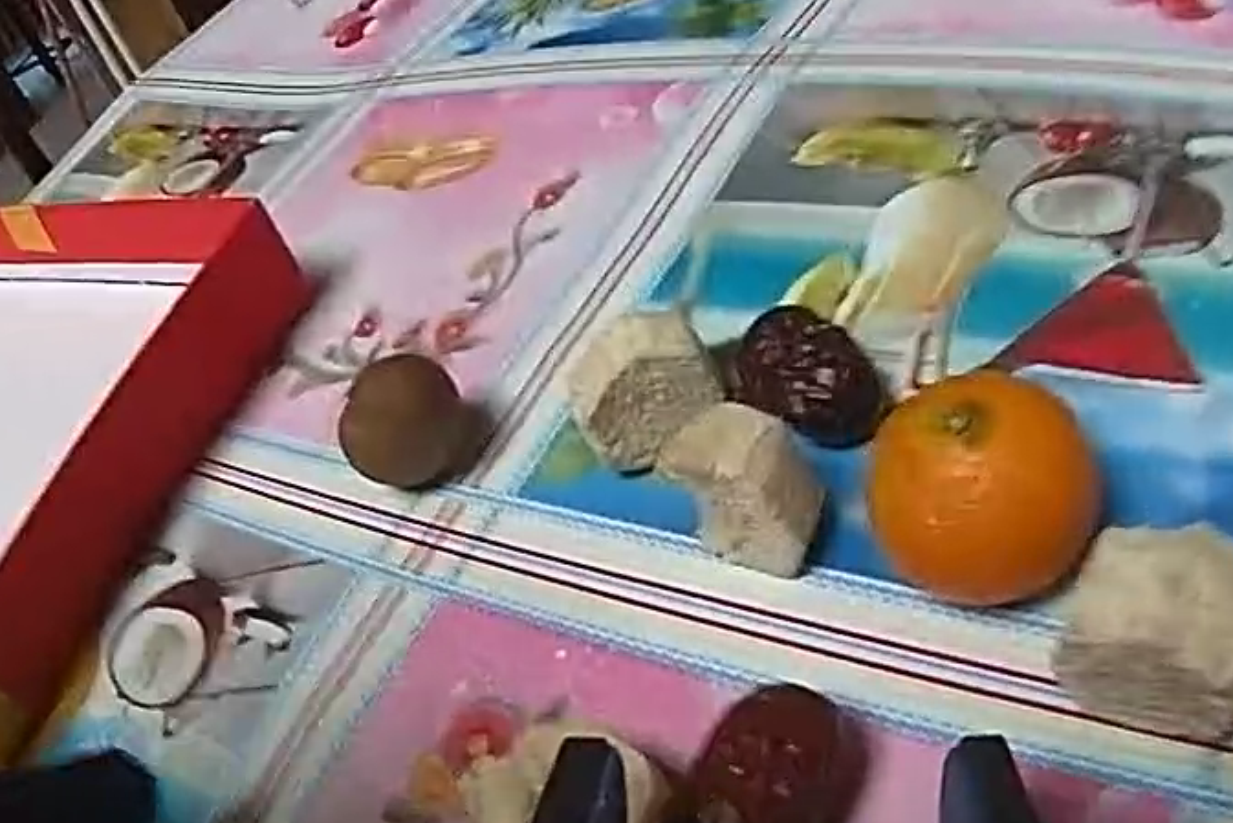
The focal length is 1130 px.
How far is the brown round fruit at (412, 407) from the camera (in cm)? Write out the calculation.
Physical size ≈ 2.4 cm
Endpoints: (387, 482), (429, 358)
Size in pixels = sqrt((429 - 387)^2 + (482 - 358)^2) = 131 px
Depth = focal length * physical size / size in pixels = 1130 * 2.4 / 131 = 20.7 cm
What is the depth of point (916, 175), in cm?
22.4
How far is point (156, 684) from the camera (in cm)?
19.2
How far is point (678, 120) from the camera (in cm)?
26.2
